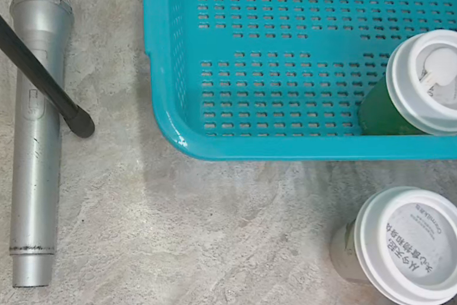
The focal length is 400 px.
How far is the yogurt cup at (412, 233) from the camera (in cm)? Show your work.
Actual size ≈ 7.0 cm
Edge pixels: (384, 294), (432, 192)
Apparent size = sqrt((432 - 384)^2 + (294 - 192)^2) = 113 px
Distance = focal length * actual size / apparent size = 400 * 7.0 / 113 = 24.8 cm
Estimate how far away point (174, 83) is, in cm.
23.5
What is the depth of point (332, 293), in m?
0.304
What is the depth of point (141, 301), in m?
0.293
